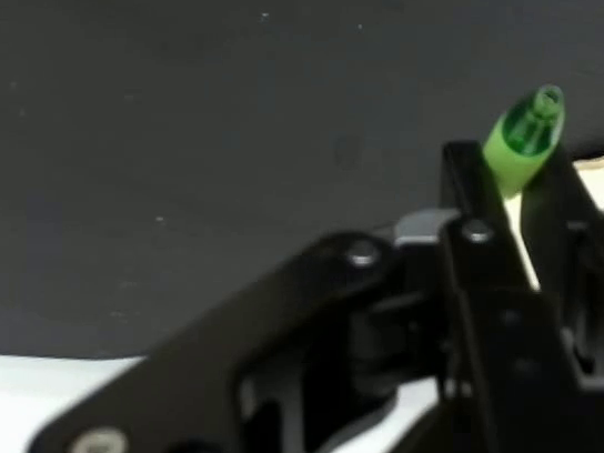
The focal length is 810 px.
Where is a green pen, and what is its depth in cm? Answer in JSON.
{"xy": [523, 141], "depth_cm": 15.3}
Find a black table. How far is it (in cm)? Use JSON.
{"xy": [59, 94], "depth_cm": 31.9}
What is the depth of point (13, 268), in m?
0.378
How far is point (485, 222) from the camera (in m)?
0.129
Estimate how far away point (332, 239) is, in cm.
12.2
